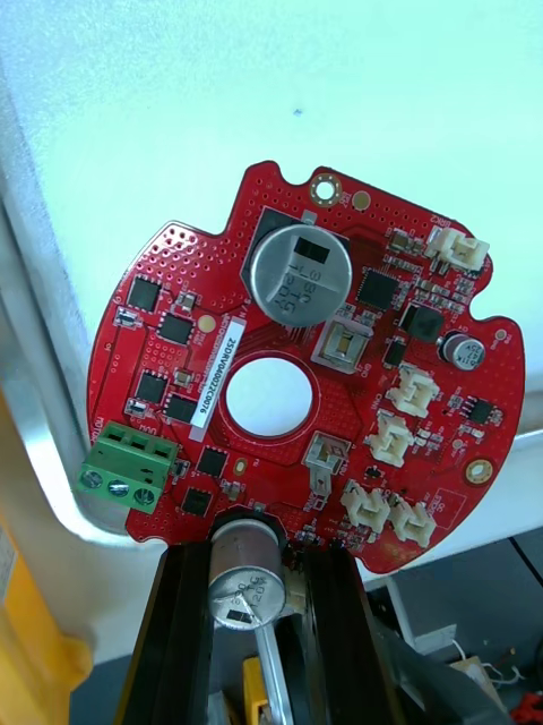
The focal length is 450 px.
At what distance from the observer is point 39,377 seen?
0.542 ft

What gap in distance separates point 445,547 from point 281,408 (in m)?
0.184

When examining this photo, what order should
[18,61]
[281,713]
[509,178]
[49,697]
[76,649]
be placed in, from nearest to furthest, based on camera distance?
[18,61] < [509,178] < [49,697] < [76,649] < [281,713]

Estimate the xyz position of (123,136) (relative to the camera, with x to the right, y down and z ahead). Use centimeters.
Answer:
(-4.7, -7.4, 15.3)

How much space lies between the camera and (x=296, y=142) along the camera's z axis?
0.167 m

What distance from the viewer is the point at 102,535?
191 millimetres

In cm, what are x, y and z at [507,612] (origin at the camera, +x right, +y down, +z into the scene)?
(106.0, 111.9, 188.7)

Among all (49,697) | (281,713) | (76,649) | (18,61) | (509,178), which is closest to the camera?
(18,61)

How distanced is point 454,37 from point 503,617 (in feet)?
7.755

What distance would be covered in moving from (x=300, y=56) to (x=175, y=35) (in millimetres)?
43

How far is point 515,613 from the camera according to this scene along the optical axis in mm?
1907

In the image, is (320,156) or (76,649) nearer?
(320,156)

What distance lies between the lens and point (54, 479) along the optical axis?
0.178 metres

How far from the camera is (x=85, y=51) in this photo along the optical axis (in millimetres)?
140

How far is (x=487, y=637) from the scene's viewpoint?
1.931 metres

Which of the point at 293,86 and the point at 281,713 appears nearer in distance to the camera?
the point at 293,86

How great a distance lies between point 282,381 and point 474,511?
184 millimetres

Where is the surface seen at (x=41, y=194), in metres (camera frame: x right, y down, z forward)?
(-0.077, -0.055, 0.154)

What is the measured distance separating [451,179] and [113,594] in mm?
270

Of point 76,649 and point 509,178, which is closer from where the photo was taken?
point 509,178

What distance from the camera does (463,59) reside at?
16.8cm

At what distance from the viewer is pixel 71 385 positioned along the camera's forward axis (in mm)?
182

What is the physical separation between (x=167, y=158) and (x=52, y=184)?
0.135 ft
